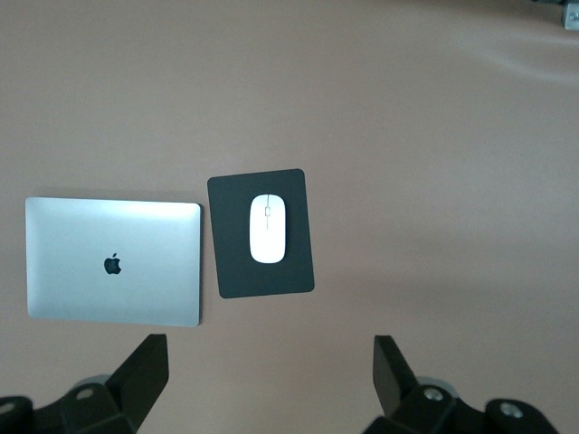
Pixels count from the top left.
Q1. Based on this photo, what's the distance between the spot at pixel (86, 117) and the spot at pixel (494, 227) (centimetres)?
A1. Roughly 71.2 cm

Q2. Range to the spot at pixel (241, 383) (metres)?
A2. Roughly 0.609 m

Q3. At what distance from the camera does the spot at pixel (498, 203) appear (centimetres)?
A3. Roughly 58.2 cm

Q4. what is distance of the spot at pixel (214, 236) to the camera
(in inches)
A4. Roughly 23.3 in

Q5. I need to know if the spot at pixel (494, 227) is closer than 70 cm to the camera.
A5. Yes

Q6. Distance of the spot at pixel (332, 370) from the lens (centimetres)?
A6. Roughly 60.4 cm

